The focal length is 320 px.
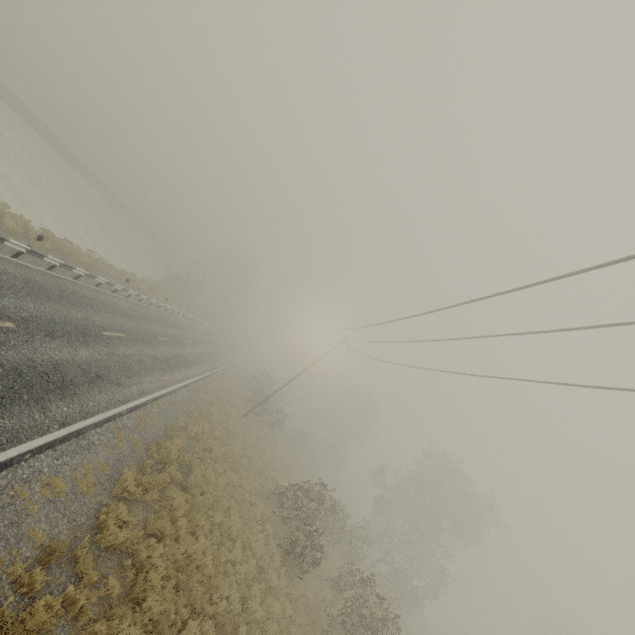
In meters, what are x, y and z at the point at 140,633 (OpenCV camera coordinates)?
(-3.83, 6.83, 6.86)

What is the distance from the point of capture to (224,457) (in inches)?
714

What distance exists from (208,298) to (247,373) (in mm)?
23374

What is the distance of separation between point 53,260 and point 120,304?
6352 mm

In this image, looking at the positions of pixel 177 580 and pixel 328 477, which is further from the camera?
pixel 328 477

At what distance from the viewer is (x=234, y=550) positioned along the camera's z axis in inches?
473

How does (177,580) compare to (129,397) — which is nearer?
(177,580)

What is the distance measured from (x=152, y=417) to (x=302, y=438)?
31.6m

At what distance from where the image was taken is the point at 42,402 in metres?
8.50

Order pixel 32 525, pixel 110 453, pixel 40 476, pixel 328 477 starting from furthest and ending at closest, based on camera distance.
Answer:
pixel 328 477
pixel 110 453
pixel 40 476
pixel 32 525

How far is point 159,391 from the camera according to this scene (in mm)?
16047

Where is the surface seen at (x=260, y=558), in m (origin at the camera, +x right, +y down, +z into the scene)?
(-2.51, 10.60, 13.98)

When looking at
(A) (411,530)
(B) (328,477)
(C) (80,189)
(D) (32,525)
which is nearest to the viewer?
(D) (32,525)

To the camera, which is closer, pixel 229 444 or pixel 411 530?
pixel 229 444

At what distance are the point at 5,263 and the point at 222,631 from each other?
14.1 metres

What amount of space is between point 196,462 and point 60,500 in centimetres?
699

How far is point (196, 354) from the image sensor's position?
29.1 m

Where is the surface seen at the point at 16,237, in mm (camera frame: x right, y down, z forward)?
(-13560, -3597, 14297)
